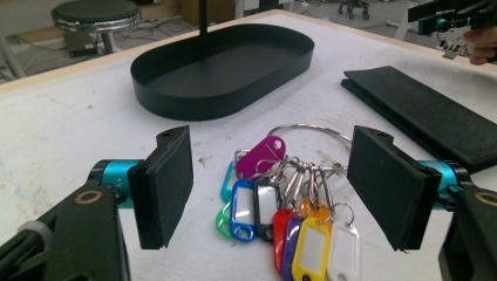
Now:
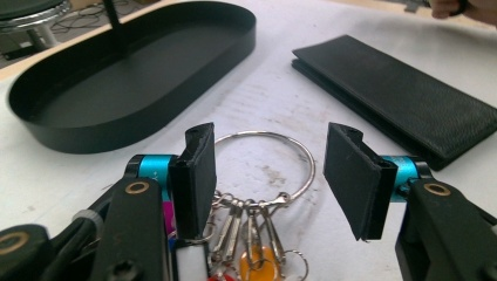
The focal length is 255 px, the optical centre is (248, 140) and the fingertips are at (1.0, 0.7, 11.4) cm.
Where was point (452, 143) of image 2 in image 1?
[477, 155]
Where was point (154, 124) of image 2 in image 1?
[229, 108]
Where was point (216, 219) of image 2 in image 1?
[285, 173]
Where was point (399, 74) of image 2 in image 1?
[434, 100]
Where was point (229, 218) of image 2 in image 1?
[295, 173]
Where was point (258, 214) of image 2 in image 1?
[317, 176]
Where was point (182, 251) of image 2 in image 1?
[260, 188]
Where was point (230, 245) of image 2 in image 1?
[295, 191]
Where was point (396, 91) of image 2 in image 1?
[431, 112]
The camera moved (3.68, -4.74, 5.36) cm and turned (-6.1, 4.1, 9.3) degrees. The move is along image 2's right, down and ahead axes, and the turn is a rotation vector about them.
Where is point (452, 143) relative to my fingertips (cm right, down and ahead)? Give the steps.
Same point in image 1: (477, 155)
Lens distortion: small
With the camera's turn undone = (477, 155) rotated by (6.1, -4.1, -9.3) degrees = (445, 94)
Shift in y = 94 - 143 = -49 px
Pixels from centre = 94 - 140 = -46 px
Depth = (focal length * move down - pixels from centre * move ahead) / shift = (255 * (-4.74) - (-46) * 5.36) / (-49) = (-1208.7 - (-246.56)) / (-49) = -962.14 / (-49) = 19.6 cm
Right of the camera = (x - centre x) * depth / focal length = (452 - 248) * 19.6 / 255 = 15.7 cm
Down from the camera = (y - centre y) * depth / focal length = (143 - 140) * 19.6 / 255 = 0.2 cm
From the fingertips = (right, down, depth) - fingertips = (15.7, 0.2, 19.6) - (1.0, 0.7, 11.4) = (14.7, -0.5, 8.2) cm
If I closed now, would that point be between the fingertips? no
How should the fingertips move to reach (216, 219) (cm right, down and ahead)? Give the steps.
Same point in image 1: (285, 173)
Lens distortion: small
With the camera's turn undone = (285, 173) rotated by (6.1, -4.1, -9.3) degrees = (269, 141)
Shift in y = 141 - 219 = -78 px
Pixels from centre = 141 - 140 = 1 px
Depth = (focal length * move down - pixels from centre * move ahead) / shift = (255 * (-4.74) - 1 * 5.36) / (-78) = (-1208.7 - 5.36) / (-78) = -1214.06 / (-78) = 15.6 cm
Right of the camera = (x - centre x) * depth / focal length = (216 - 248) * 15.6 / 255 = -2.0 cm
Down from the camera = (y - centre y) * depth / focal length = (219 - 140) * 15.6 / 255 = 4.8 cm
From the fingertips = (right, down, depth) - fingertips = (-2.0, 4.8, 15.6) - (1.0, 0.7, 11.4) = (-3.0, 4.1, 4.2) cm
If I closed now, would that point be between the fingertips? no
